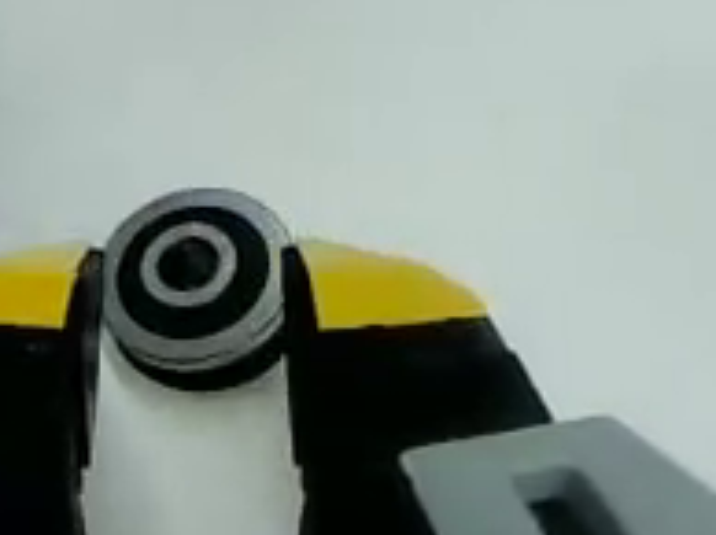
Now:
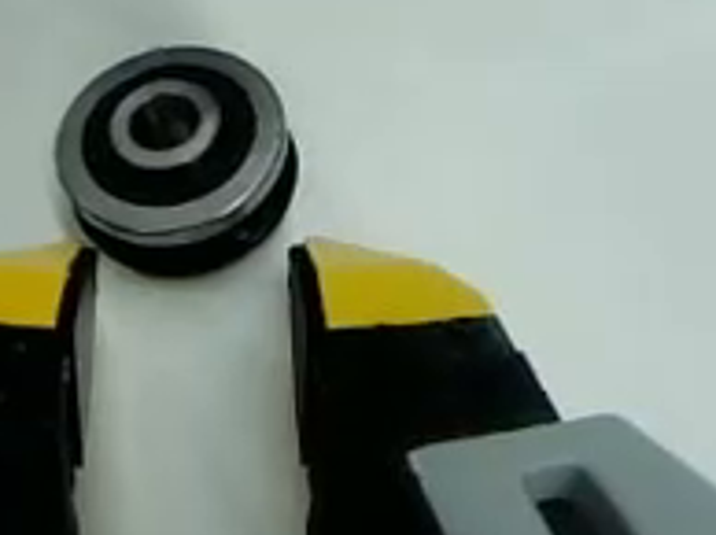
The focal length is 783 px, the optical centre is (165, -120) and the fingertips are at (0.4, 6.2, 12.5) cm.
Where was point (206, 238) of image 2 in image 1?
[225, 363]
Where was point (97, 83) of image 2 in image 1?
[129, 222]
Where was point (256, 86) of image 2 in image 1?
[264, 218]
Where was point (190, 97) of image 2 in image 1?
[211, 239]
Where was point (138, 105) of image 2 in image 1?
[166, 246]
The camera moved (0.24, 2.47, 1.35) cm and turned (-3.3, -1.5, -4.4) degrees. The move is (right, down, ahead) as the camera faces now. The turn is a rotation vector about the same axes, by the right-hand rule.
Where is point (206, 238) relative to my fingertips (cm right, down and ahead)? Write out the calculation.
Match in image 1: (225, 363)
Lens distortion: too large to triangulate
Estimated depth ≈ 11.9 cm
Right of the camera ≈ 0.7 cm
Down from the camera ≈ 5.9 cm
From the fingertips = (right, down, depth) − fingertips = (0.7, 5.9, 11.9) − (0.4, 6.2, 12.5) = (0.3, -0.3, -0.6) cm
Is that point where the fingertips would close? yes
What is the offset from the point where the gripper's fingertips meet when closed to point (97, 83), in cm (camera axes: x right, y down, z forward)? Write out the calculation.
Match in image 1: (129, 222)
Lens distortion: too large to triangulate
Estimated depth ≈ 14.6 cm
Right of the camera = (x − centre x) × depth / focal length = (97 − 165) × 14.6 / 783 = -1.3 cm
Down from the camera = (y − centre y) × depth / focal length = (83 − (-120)) × 14.6 / 783 = 3.8 cm
From the fingertips = (right, down, depth) − fingertips = (-1.3, 3.8, 14.6) − (0.4, 6.2, 12.5) = (-1.7, -2.4, 2.1) cm
Is that point where the fingertips would close? no
